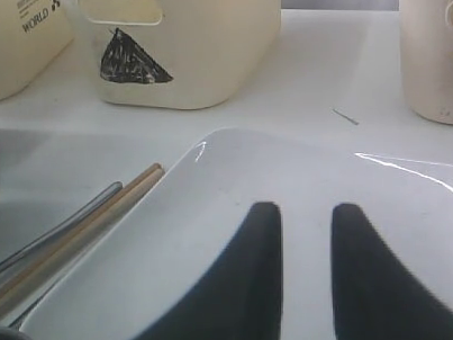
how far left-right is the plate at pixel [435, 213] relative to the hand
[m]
0.099 meters to the right
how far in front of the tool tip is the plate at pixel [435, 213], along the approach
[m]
Roughly 0.246 meters
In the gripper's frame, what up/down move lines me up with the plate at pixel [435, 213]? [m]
0.149 meters down
